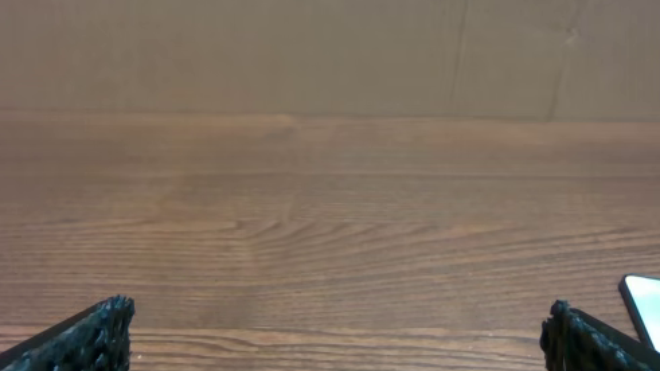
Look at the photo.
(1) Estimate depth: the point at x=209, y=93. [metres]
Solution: 0.609
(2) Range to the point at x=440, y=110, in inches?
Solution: 24.1
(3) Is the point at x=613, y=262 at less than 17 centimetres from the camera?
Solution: No
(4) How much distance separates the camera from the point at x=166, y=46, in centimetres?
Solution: 57.8
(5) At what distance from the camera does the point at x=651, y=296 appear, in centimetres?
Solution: 31.4
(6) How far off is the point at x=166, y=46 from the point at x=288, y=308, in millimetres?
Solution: 420
